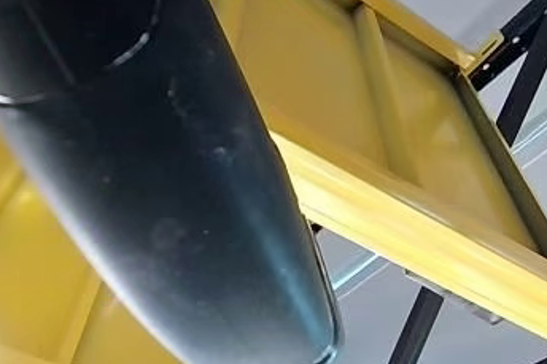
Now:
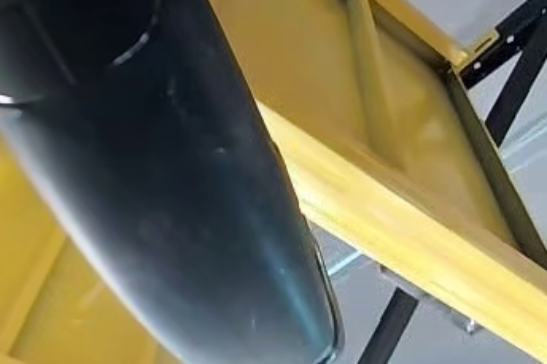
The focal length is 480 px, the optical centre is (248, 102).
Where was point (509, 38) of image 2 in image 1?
[515, 39]
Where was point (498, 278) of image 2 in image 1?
[507, 274]
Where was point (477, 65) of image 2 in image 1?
[486, 67]
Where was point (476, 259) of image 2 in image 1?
[484, 257]
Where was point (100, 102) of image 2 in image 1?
on the gripper
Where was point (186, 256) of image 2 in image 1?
on the gripper
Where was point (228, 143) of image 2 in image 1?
on the gripper
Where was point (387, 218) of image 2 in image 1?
[398, 224]
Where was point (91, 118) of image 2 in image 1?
on the gripper
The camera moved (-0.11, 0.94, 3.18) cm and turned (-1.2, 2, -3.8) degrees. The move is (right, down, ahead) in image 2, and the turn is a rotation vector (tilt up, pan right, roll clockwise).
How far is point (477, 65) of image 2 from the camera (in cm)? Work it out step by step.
Match in image 1: (486, 67)
Lens distortion: small
Without the rotation = (486, 67) rotated by (1.2, -2, 3.8) degrees = (468, 73)
Shift in x = 468 - 477 = -9 px, too small to triangulate
Depth by eye ≈ 76.5 cm
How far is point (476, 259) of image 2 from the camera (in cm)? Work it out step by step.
Match in image 1: (484, 257)
Lens distortion: small
Without the rotation = (484, 257) rotated by (1.2, -2, 3.8) degrees = (452, 258)
Shift in x = 452 - 476 = -24 px
Pixels from centre = 452 - 248 = 204 px
Depth = (focal length × move right - pixels from centre × move ahead) / shift = (480 × (-0.11) - 204 × 3.18) / (-24) = (-52.8 - 648.72) / (-24) = -701.52 / (-24) = 29.2 cm
